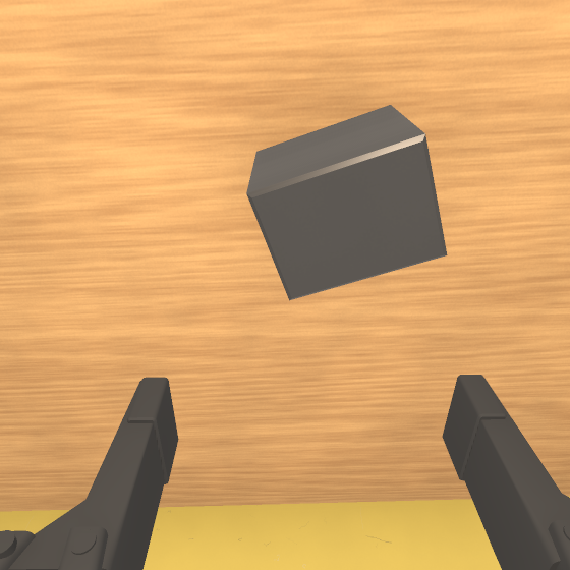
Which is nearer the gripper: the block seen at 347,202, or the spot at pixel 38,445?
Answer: block seen at 347,202
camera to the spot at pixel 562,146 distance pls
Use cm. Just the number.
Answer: 16.6
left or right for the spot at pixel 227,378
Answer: left
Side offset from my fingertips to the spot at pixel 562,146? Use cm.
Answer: 9.6 to the right
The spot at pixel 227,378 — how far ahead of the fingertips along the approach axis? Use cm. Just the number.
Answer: 7.6
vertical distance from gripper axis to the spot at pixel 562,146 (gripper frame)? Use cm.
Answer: 5.9 up
